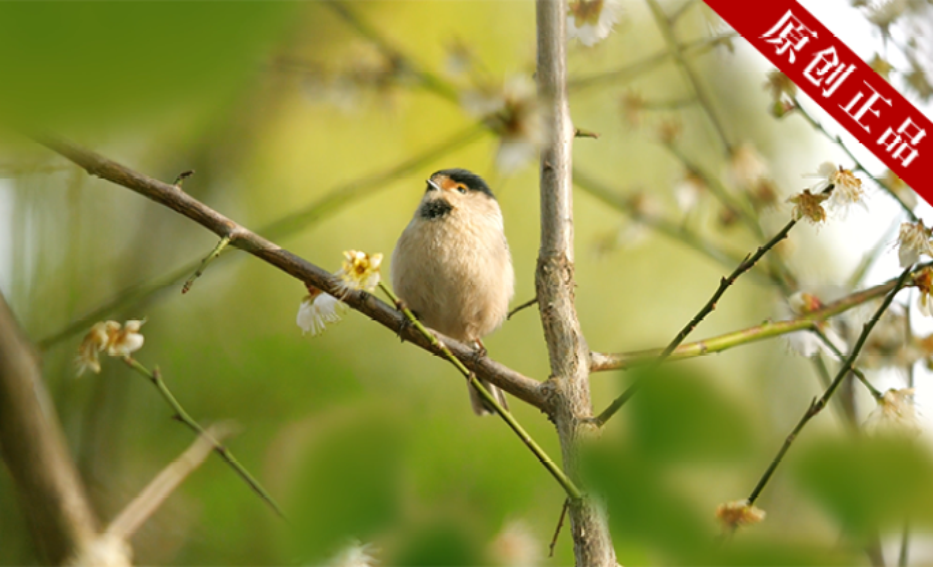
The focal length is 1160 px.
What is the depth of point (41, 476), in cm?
28.3
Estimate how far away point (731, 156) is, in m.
0.697
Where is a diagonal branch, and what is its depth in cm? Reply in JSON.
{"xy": [293, 267], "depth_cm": 47.4}
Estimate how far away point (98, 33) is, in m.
0.267
